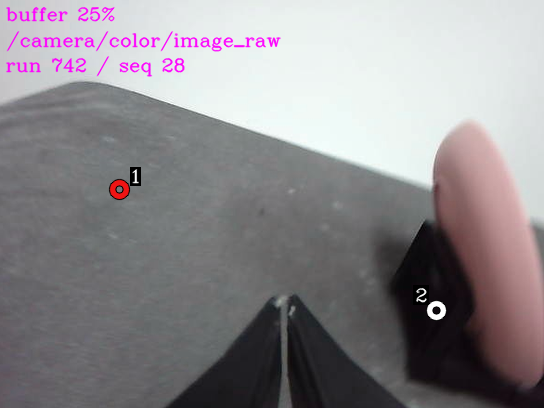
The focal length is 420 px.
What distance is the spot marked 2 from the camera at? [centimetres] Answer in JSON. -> {"answer_cm": 32.3}
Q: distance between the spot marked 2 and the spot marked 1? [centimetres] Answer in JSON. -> {"answer_cm": 31.8}
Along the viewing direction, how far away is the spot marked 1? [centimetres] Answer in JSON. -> {"answer_cm": 43.4}
